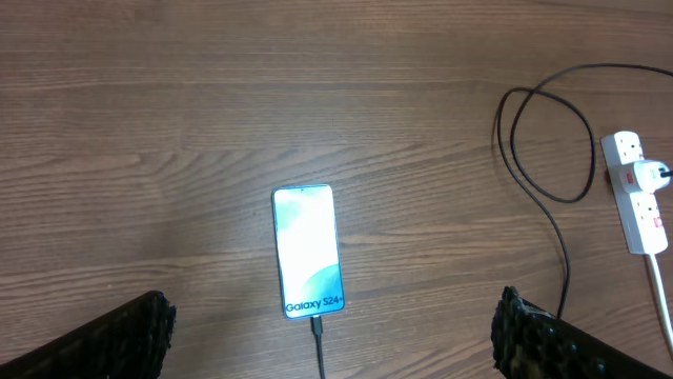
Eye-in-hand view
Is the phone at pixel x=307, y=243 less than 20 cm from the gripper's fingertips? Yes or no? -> no
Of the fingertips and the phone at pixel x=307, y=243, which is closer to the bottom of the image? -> the fingertips
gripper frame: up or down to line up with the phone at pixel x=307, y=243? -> down
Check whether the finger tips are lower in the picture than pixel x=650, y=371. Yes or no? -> no
